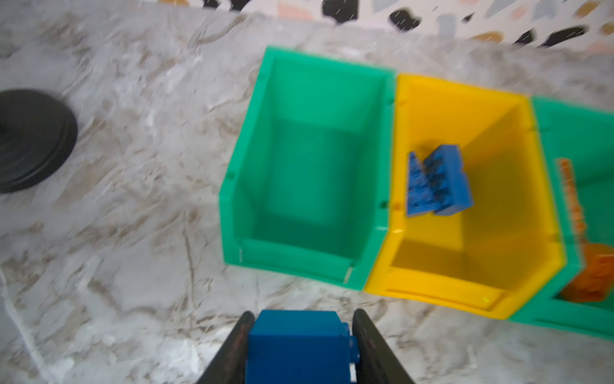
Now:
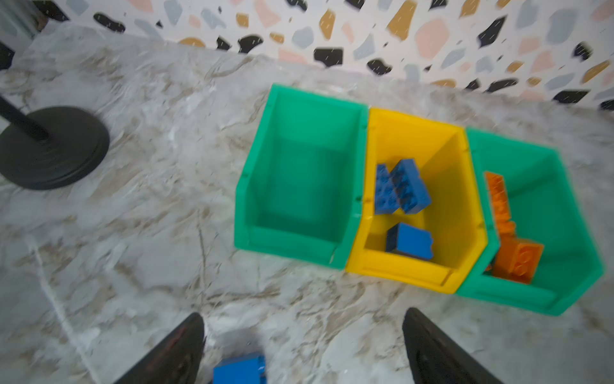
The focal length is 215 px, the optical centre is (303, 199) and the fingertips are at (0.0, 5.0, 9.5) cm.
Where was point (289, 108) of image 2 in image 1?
[290, 79]
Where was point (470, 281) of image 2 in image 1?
[531, 306]
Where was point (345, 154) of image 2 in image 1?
[363, 137]
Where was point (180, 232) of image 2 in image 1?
[163, 240]
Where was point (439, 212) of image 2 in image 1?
[483, 214]
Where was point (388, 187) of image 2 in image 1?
[420, 183]
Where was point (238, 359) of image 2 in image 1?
out of view
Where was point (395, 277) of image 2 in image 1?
[429, 300]
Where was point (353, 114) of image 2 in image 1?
[374, 84]
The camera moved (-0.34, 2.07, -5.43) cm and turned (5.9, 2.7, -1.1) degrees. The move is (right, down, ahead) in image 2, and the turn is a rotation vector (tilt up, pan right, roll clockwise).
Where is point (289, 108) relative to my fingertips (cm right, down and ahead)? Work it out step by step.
Match in image 1: (290, 79)
Lens distortion: small
Corrected for the turn = (290, 79) rotated by (-5.9, -2.7, 1.1) degrees = (283, 106)
Parallax in x = 283 - 289 = -6 px, too small to triangulate
Depth by eye ≈ 27.5 cm
Right of the camera ≈ -1.7 cm
Down from the camera ≈ -10.9 cm
Offset = (right, down, depth) - fingertips = (-1.7, -10.9, 27.5) - (0.0, 5.0, 9.5) = (-1.7, -15.9, 18.0) cm
Between the fingers? no
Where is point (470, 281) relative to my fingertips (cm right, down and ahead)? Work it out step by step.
Match in image 1: (531, 306)
Lens distortion: small
Corrected for the turn = (531, 306) rotated by (-5.9, -2.7, 1.1) degrees = (521, 334)
Parallax in y = 334 - 281 = 53 px
Pixels from centre = 334 - 199 = 135 px
Depth = (focal length * move down - pixels from centre * move ahead) / parallax = (215 * 2.07 - 135 * (-5.43)) / 53 = (445.05 - (-733.05)) / 53 = 1178.1 / 53 = 22.2 cm
Right of the camera ≈ 17.3 cm
Down from the camera ≈ 7.9 cm
Offset = (right, down, depth) - fingertips = (17.3, 7.9, 22.2) - (0.0, 5.0, 9.5) = (17.3, 2.9, 12.7) cm
Between the fingers? no
